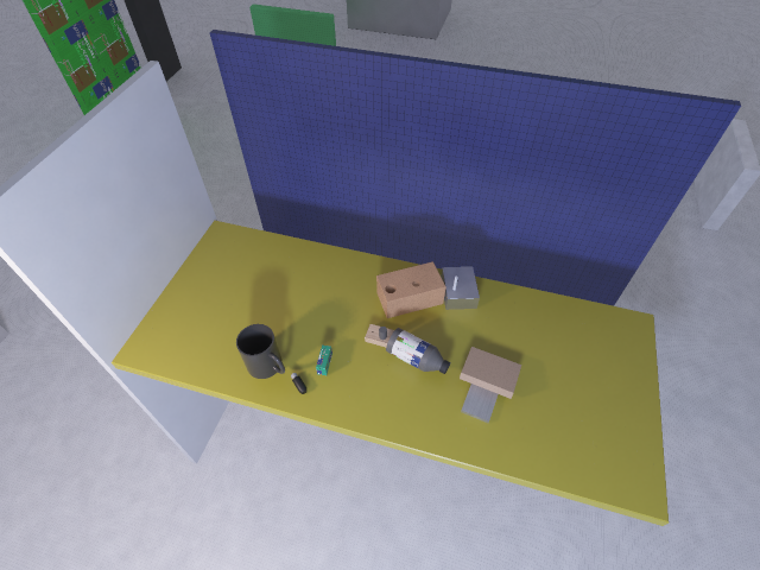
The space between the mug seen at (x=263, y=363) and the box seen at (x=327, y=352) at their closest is 68 mm.
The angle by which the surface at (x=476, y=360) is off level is 8°.
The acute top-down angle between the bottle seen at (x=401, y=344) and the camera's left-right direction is 32°.
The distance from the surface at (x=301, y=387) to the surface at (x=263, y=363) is 99 mm.
